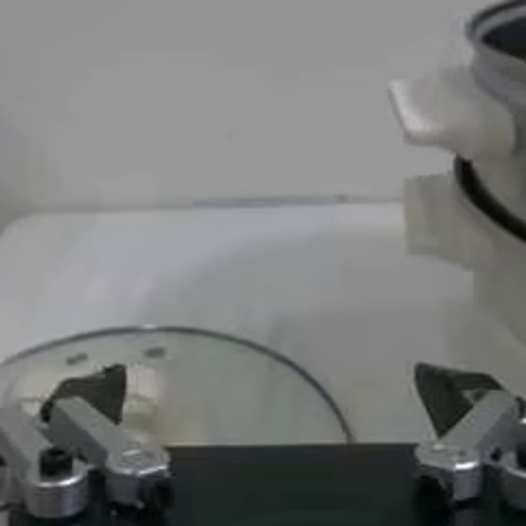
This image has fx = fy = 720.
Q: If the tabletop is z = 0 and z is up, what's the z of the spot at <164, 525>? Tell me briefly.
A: Its height is 191 millimeters.
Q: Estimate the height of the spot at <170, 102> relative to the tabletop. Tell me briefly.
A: It's 105 millimeters up.
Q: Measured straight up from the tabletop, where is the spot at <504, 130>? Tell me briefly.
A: Its height is 192 millimeters.
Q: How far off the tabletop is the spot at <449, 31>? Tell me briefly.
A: Its height is 157 millimeters.
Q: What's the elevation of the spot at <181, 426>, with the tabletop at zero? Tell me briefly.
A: It's 32 millimeters up.
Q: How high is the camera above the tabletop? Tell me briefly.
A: It's 295 millimeters up.
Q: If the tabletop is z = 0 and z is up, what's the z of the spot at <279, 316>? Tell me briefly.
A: Its height is 0 millimeters.
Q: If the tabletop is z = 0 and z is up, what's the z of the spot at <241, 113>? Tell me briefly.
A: Its height is 91 millimeters.
